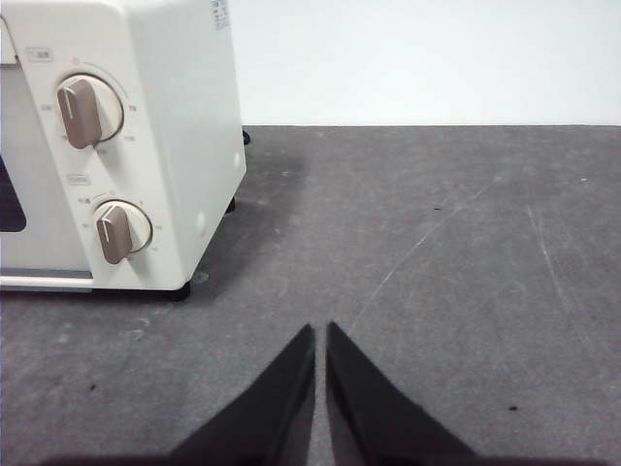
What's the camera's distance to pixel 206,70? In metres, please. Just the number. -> 0.330
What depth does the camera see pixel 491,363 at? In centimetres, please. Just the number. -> 27.9
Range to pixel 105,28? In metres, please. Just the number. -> 0.217
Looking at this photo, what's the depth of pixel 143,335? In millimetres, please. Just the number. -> 303
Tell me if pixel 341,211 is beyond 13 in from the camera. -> Yep.
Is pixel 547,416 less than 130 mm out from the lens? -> Nope.
